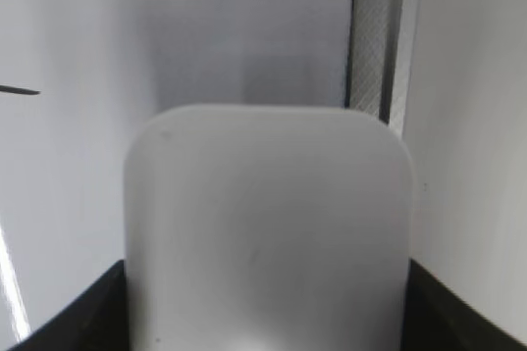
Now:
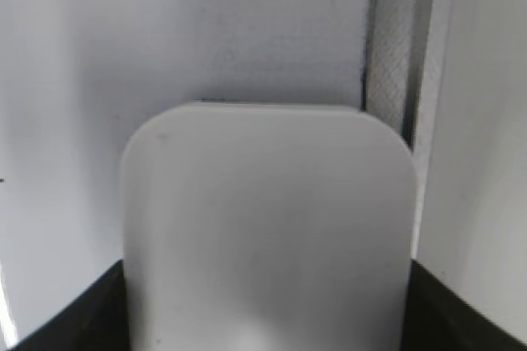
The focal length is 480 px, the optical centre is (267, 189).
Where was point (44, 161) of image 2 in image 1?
[75, 80]
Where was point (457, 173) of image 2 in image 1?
[438, 93]
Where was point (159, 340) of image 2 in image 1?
moved
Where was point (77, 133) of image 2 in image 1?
[103, 54]
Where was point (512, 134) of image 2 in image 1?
[486, 56]
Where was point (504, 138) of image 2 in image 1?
[480, 60]
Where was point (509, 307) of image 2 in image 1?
[485, 219]
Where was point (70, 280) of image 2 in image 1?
[96, 192]
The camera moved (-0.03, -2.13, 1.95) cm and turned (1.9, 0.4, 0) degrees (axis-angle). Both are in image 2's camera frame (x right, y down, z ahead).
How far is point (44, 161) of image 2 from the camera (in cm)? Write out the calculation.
Same point in image 1: (75, 80)
Lens distortion: small
Corrected for the turn = (75, 80) rotated by (-1.9, -0.4, 0) degrees = (72, 96)
Parallax in y = 96 − 161 = -65 px
Pixels from centre = 96 − 189 = -93 px
Depth = (focal length × move down − pixels from centre × move ahead) ÷ parallax = (480 × (-2.13) − (-93) × 1.95) ÷ (-65) = (-1022.4 − (-181.35)) ÷ (-65) = -841.05 ÷ (-65) = 12.9 cm
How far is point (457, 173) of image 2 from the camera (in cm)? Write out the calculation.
Same point in image 1: (438, 93)
Lens distortion: small
Corrected for the turn = (438, 93) rotated by (-1.9, -0.4, 0) degrees = (433, 110)
Parallax in y = 110 − 173 = -63 px
Pixels from centre = 110 − 189 = -79 px
Depth = (focal length × move down − pixels from centre × move ahead) ÷ parallax = (480 × (-2.13) − (-79) × 1.95) ÷ (-63) = (-1022.4 − (-154.05)) ÷ (-63) = -868.35 ÷ (-63) = 13.8 cm
